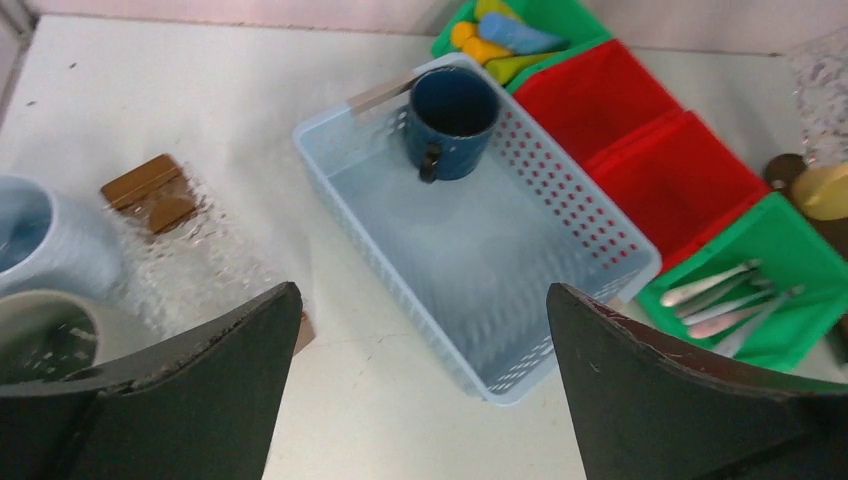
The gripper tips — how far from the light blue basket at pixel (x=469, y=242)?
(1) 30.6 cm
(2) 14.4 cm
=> (1) 30.6 cm
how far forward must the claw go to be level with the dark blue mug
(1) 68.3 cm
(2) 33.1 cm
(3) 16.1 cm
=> (2) 33.1 cm
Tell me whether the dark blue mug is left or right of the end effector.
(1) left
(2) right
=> (2) right
